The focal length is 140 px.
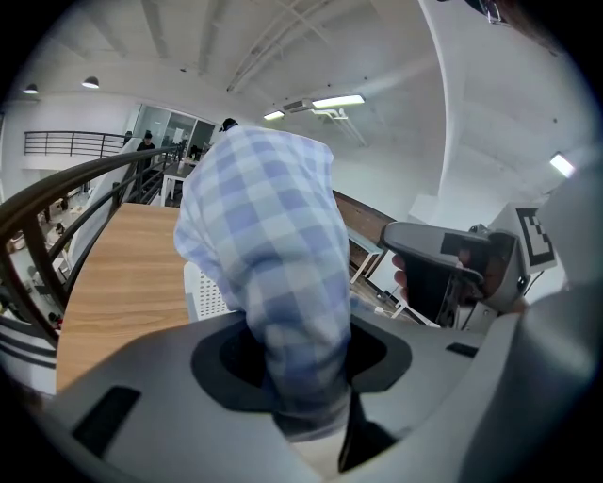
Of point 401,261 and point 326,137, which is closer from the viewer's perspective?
point 401,261

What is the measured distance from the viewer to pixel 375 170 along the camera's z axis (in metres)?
2.951

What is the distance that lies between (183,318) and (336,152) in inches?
178.72

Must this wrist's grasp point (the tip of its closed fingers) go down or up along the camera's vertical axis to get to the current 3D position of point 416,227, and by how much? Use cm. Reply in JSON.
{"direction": "up", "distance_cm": 6.4}

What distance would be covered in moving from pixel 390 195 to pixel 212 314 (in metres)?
3.446

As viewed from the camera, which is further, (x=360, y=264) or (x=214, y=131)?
(x=214, y=131)

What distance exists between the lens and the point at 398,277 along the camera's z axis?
13.5 centimetres

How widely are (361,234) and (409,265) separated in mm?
3351

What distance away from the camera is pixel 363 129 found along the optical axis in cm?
276.8

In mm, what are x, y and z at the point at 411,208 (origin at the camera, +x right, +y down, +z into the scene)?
(2235, -637, 2438)

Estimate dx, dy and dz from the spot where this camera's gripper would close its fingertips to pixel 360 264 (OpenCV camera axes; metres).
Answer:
(1.352, 0.530, 2.996)

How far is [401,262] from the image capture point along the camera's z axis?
13.1 centimetres

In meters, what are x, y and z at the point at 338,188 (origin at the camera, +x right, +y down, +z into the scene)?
(1.002, -1.369, 3.618)

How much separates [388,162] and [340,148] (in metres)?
1.481

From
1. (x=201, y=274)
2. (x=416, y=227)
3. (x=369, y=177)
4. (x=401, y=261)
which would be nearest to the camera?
(x=416, y=227)

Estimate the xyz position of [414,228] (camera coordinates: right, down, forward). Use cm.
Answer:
(10.2, -0.9, 10.8)

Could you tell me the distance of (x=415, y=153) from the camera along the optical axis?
7.395ft

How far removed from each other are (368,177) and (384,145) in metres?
0.897

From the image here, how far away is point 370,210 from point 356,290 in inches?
71.21

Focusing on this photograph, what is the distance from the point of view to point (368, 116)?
2204 millimetres

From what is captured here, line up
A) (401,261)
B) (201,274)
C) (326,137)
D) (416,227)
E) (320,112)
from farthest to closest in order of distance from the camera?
(326,137), (320,112), (201,274), (401,261), (416,227)

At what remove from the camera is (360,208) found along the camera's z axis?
3.233 m

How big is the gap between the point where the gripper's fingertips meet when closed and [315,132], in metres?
5.592

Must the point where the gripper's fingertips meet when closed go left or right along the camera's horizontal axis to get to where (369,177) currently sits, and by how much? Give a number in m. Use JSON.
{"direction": "right", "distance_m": 1.628}

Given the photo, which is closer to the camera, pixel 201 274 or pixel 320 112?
pixel 201 274

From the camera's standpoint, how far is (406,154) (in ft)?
7.908

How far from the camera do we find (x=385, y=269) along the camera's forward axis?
2.628m
